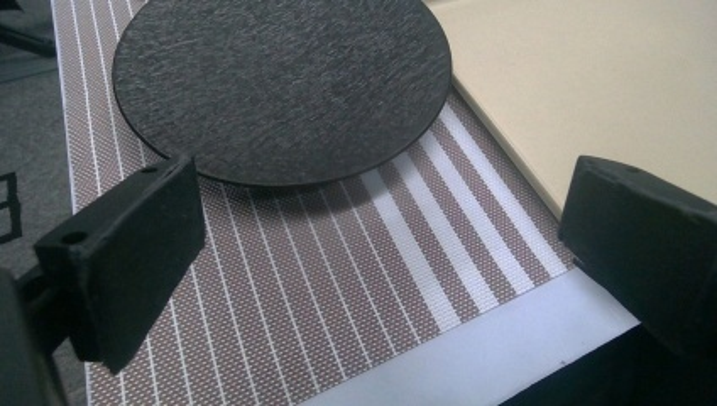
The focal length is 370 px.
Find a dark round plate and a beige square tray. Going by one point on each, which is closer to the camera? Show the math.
Dark round plate: pixel (288, 88), depth ~ 23.5 cm
Beige square tray: pixel (585, 73), depth ~ 26.6 cm
Compare the depths: 23.5 < 26.6
Closer: dark round plate
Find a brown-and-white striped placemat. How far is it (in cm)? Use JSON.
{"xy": [347, 268], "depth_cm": 19.1}
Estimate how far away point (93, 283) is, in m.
0.057
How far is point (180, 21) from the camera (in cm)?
25.1
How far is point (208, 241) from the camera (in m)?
0.193
